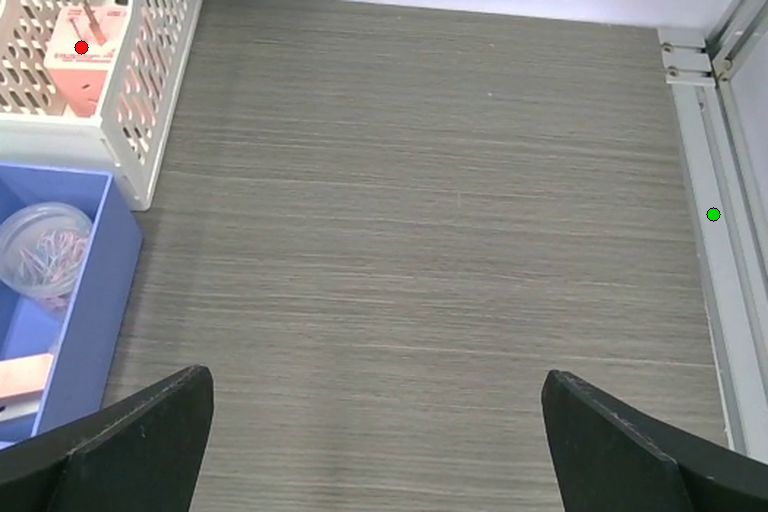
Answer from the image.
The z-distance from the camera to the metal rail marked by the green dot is 453 millimeters.
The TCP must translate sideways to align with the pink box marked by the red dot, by 206 millimeters to the left.
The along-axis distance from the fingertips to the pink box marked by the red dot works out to 306 millimeters.
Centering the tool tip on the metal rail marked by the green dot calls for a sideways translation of 263 millimeters to the right.
